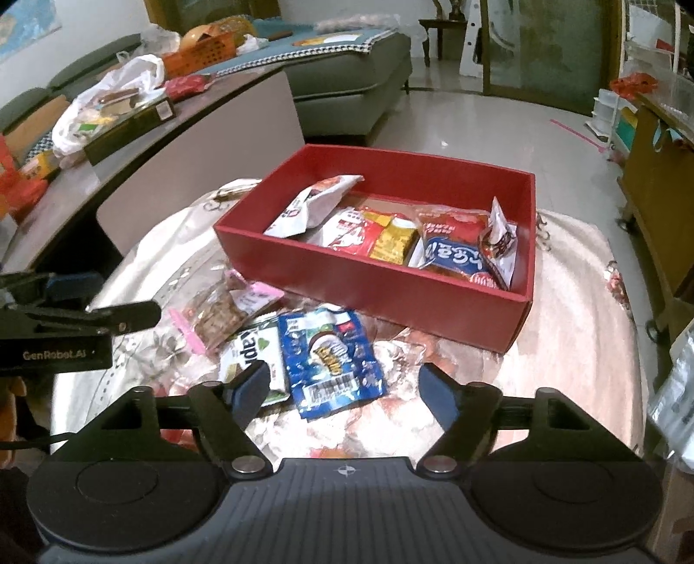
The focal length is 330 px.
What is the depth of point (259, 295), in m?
0.305
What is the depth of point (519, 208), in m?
0.321
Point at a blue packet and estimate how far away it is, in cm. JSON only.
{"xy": [333, 368], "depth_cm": 24.2}
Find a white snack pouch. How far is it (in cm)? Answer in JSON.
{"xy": [314, 202], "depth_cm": 34.1}
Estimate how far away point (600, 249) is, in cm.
29.5
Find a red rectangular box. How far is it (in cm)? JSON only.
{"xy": [451, 308], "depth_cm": 22.7}
